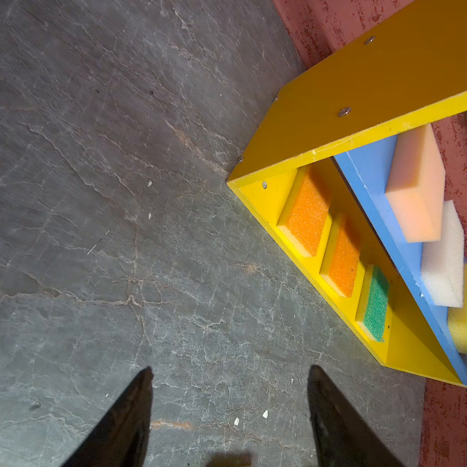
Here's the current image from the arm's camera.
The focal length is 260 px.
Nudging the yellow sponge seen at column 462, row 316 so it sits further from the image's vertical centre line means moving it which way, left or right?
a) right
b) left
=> a
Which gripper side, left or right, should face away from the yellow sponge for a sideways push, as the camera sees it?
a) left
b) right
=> a
